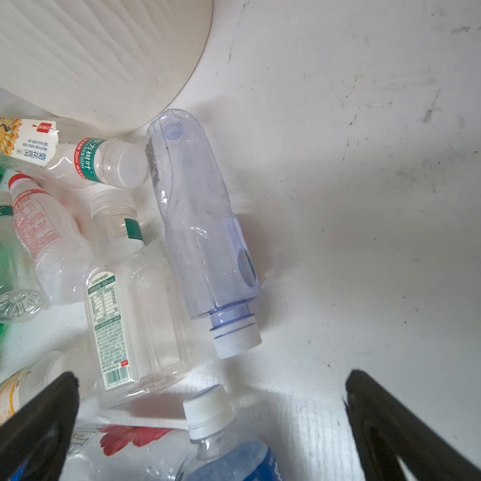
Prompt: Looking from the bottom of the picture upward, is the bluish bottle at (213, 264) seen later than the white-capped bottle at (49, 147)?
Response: No

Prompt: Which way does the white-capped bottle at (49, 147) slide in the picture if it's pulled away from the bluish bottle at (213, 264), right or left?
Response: Left

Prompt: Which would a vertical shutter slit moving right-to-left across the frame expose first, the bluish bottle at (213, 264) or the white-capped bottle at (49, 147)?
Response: The bluish bottle

